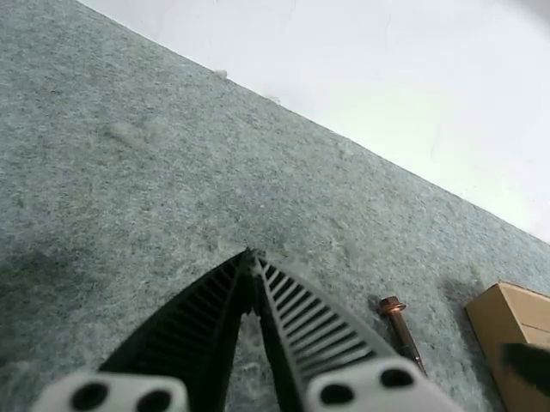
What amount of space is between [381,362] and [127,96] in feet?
0.993

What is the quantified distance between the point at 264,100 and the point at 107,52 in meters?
0.159

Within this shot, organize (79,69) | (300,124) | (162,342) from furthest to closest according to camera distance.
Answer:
(300,124) → (79,69) → (162,342)

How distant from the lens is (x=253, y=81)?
421 mm

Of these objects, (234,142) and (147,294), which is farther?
(234,142)

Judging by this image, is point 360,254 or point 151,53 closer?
point 360,254

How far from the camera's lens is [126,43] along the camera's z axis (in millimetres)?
367

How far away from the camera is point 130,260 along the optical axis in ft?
0.714

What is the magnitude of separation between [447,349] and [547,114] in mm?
298

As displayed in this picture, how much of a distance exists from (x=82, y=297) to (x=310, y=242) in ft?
0.547

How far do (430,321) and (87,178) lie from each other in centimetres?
27.2

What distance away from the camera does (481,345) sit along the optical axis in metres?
0.315

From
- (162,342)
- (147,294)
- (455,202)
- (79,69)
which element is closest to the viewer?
(162,342)

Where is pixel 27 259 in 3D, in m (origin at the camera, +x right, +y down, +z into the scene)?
(-0.122, 0.026, 0.192)

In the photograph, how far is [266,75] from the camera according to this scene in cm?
41.6

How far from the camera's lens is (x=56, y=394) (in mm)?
68

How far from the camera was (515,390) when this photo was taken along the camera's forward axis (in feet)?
0.912

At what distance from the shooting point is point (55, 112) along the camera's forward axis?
0.874ft

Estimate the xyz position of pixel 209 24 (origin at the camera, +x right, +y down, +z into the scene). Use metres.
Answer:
(-0.066, -0.181, 0.385)

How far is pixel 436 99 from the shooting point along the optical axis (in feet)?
1.383

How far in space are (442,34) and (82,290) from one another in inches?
14.93

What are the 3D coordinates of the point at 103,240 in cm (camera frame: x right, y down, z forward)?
(-9.6, 1.9, 21.8)

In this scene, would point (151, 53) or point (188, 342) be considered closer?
point (188, 342)
